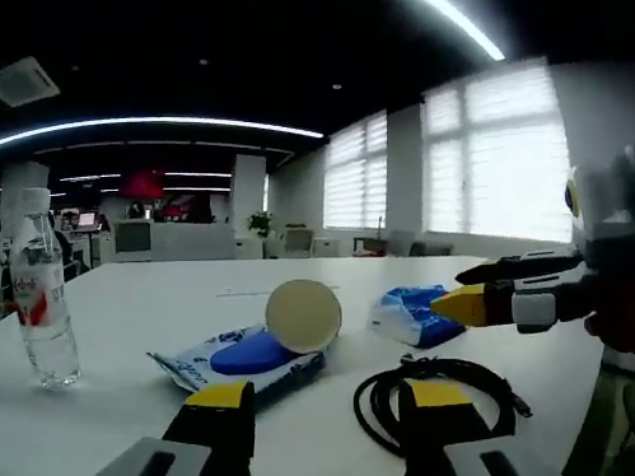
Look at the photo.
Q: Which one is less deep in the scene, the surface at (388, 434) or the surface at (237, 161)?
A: surface at (388, 434)
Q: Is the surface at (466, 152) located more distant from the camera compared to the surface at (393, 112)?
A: no
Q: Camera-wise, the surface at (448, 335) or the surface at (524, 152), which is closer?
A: surface at (448, 335)
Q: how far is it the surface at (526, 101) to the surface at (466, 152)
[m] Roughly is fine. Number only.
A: 0.9
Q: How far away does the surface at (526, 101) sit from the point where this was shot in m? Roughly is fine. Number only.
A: 1.7
